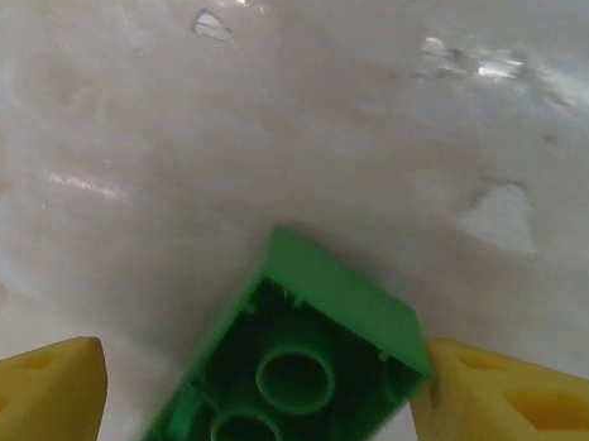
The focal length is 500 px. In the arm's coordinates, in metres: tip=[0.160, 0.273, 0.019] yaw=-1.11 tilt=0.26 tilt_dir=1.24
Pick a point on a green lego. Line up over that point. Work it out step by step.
Green lego: pixel (292, 384)
Going straight down, the gripper lands at: (257, 362)
Error right in the image ≈ 0.007 m
Error up in the image ≈ 0.003 m
Image right, in the arm's axes = (cos(yaw), sin(yaw)) = (cos(-1.11), sin(-1.11)) = (0.445, -0.896)
Image up, in the arm's axes = (-sin(yaw), cos(yaw)) = (0.896, 0.445)
Move = error right × image right + error up × image up = 0.007 × (0.445, -0.896) + 0.003 × (0.896, 0.445) = (0.006, -0.005) m
Goal = tip + move = (0.160, 0.273) + (0.006, -0.005) = (0.166, 0.268) m
Length of the move = √(0.006² + (-0.005)²) = 0.008 m
Lined up before moving (within 0.02 m)? 0.008 < 0.02, so yes
